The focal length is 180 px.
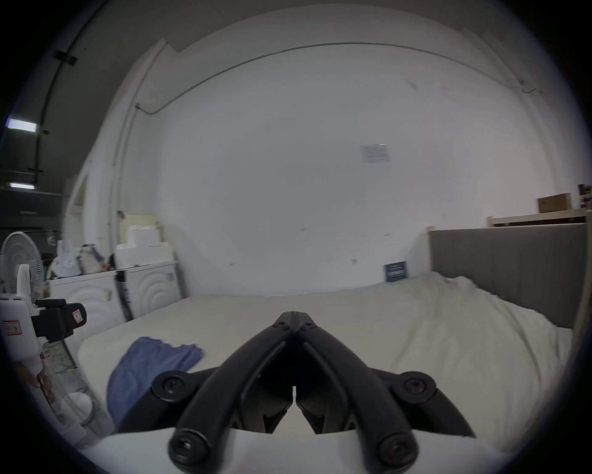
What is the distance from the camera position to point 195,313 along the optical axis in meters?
0.926

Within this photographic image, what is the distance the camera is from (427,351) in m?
0.341

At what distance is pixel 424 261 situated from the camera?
1.103m

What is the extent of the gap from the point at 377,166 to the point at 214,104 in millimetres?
1826

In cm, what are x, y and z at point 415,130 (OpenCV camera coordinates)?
(104.0, -92.8, 110.7)

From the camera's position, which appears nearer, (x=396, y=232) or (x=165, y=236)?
(x=396, y=232)

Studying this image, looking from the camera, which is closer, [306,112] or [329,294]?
[329,294]

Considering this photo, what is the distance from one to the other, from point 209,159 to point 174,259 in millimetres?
1068

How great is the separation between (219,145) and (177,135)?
78.3 cm

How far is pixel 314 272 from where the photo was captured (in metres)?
1.262

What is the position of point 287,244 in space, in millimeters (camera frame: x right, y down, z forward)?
(-67, 55, 1302)

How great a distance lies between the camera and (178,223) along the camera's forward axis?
1.515m

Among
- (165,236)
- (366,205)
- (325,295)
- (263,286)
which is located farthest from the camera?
(165,236)

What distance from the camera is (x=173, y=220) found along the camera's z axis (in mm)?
1529

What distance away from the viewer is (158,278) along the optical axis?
115.7 centimetres

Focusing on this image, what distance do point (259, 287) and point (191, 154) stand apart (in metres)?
1.500

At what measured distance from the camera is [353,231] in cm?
121.3

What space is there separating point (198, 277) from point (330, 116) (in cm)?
187.2

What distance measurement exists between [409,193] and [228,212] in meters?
1.473

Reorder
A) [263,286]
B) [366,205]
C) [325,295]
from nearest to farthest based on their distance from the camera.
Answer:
[325,295], [366,205], [263,286]

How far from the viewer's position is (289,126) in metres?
1.300

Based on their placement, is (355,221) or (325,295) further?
(355,221)

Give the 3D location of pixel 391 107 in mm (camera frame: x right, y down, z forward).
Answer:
(857, -1169, 1142)
